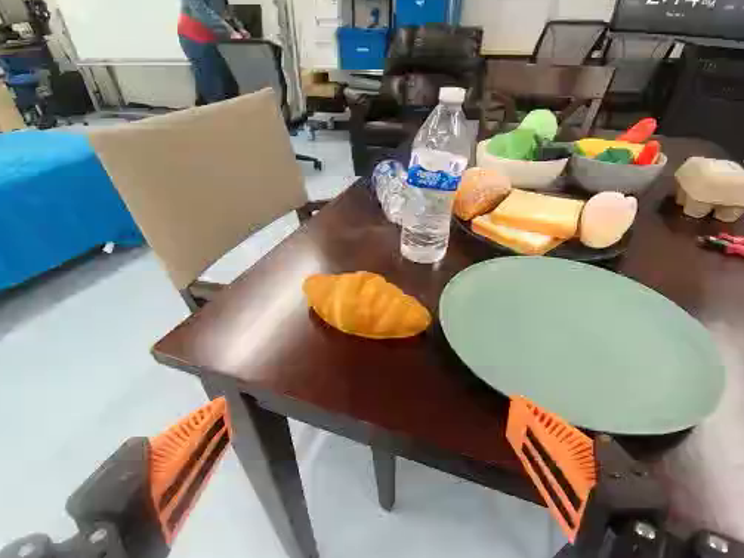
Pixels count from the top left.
- front-most of the golden-brown croissant at 367,305, the egg carton at 716,190: The golden-brown croissant
- the golden-brown croissant at 367,305 aperture needed: 69 mm
- the golden-brown croissant at 367,305 length estimate: 124 mm
- distance camera to the beige chair at 200,187: 736 mm
- the beige chair at 200,187 distance from the golden-brown croissant at 367,305: 589 mm
